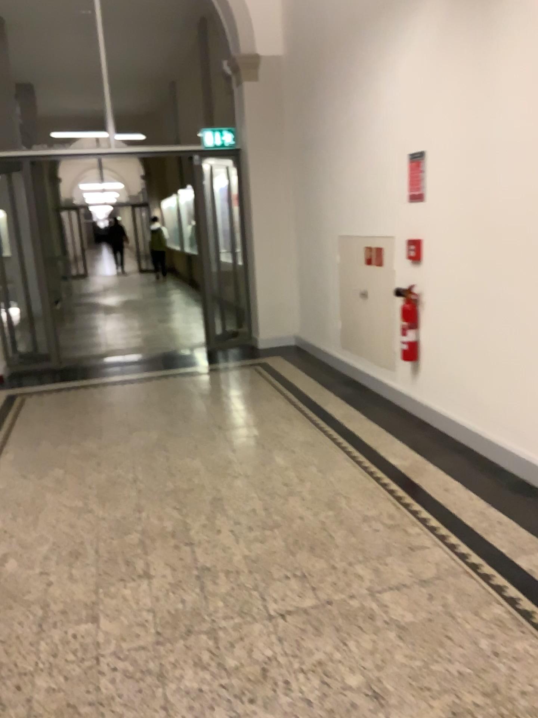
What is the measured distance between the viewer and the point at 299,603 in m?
2.23

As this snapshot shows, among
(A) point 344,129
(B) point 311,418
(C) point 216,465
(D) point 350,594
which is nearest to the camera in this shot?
(D) point 350,594

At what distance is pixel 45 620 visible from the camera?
7.28 feet

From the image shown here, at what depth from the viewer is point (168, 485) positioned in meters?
3.32

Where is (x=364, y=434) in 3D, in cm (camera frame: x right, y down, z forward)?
(63, 55, 393)

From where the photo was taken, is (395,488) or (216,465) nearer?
(395,488)

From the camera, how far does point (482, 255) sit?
327 centimetres

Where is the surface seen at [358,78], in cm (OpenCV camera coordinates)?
(67, -200, 443)

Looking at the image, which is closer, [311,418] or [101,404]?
[311,418]

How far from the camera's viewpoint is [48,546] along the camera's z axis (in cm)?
275

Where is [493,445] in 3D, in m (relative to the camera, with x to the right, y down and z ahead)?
(1.25, 0.53, 3.34)

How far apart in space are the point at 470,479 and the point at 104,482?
2.00m

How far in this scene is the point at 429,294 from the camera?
3.86 meters

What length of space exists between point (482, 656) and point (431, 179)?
2715 mm

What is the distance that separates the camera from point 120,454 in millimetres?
3805

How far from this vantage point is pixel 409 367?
13.6 ft

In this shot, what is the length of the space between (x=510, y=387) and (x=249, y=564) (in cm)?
165

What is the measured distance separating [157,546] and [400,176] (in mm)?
2839

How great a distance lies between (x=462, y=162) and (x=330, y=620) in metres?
2.51

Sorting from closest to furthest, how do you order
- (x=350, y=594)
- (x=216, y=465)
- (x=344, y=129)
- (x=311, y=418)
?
(x=350, y=594) → (x=216, y=465) → (x=311, y=418) → (x=344, y=129)

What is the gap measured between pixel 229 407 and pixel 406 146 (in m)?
2.28

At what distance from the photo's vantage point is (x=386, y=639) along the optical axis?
6.58 ft

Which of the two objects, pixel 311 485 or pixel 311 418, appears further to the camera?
pixel 311 418
